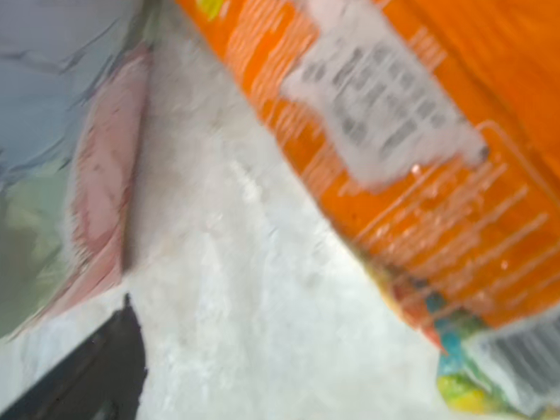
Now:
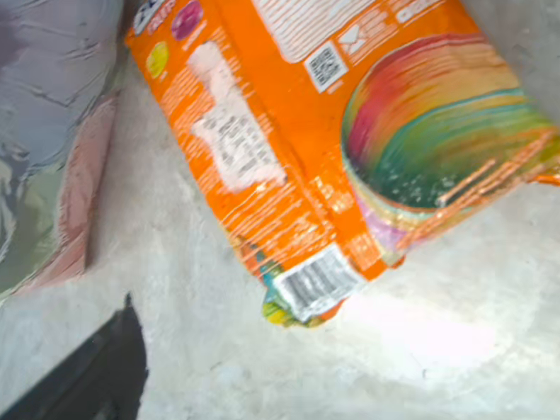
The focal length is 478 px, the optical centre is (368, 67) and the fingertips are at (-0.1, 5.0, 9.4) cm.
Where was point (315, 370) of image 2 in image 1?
out of view
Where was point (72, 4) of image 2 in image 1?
out of view
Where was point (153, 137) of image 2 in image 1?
[200, 111]
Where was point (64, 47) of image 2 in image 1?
out of view
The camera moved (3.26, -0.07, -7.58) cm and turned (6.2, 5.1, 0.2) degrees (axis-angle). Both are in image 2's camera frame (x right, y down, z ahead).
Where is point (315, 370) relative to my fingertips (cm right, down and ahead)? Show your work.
Same point in image 1: out of view, so can't triangulate
Depth by eye ≈ 19.7 cm
Right of the camera ≈ -2.2 cm
Down from the camera ≈ 11.7 cm
Offset = (right, down, depth) - fingertips = (-2.2, 11.7, 19.7) - (-0.1, 5.0, 9.4) = (-2.1, 6.7, 10.3) cm
Would closing now pinch that exact spot? no
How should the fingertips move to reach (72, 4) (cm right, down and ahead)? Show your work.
Same point in image 1: out of view, so can't triangulate
Depth by eye ≈ 17.2 cm
Right of the camera ≈ -10.6 cm
Down from the camera ≈ -2.1 cm
Offset = (right, down, depth) - fingertips = (-10.6, -2.1, 17.2) - (-0.1, 5.0, 9.4) = (-10.5, -7.1, 7.8) cm
Would closing now pinch that exact spot? no
